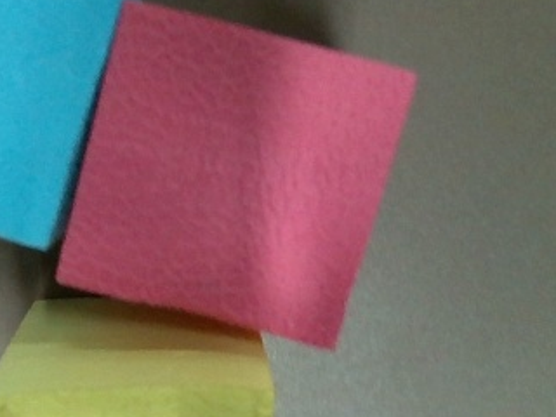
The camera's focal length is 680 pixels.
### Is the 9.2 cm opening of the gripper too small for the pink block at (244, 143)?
no

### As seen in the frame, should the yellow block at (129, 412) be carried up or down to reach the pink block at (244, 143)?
up

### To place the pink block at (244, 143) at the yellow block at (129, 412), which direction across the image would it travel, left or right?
left

